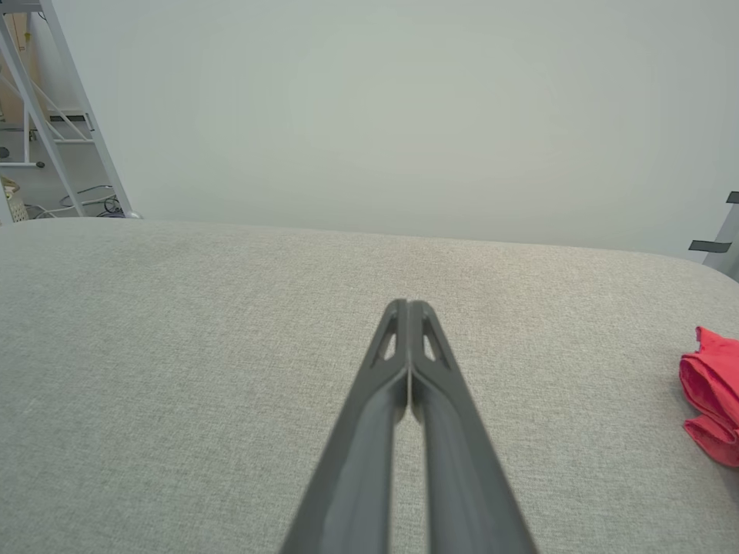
Input: Tell me the distance from the viewpoint to pixel x=57, y=252. [meters]
Output: 0.48 metres from the camera.
Input: Tell me the distance from the viewpoint to pixel x=249, y=447. [meters]
Output: 0.25 metres from the camera.
Input: Tell me the distance from the viewpoint to pixel x=435, y=388. [meters]
Output: 0.08 metres from the camera.
Input: Tell me the distance from the viewpoint to pixel x=365, y=205. [meters]
Output: 0.73 metres from the camera.
